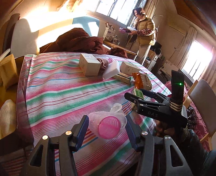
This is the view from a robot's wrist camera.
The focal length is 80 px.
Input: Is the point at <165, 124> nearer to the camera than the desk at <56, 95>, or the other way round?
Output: The point at <165, 124> is in front.
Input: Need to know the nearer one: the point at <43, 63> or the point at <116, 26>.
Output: Pretty sure it's the point at <43, 63>.
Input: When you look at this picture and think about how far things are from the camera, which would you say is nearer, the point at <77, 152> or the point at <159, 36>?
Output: The point at <77, 152>, it seems.
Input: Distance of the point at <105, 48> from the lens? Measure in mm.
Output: Roughly 553 millimetres from the viewpoint.
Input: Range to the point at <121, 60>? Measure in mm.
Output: Close to 596 millimetres.
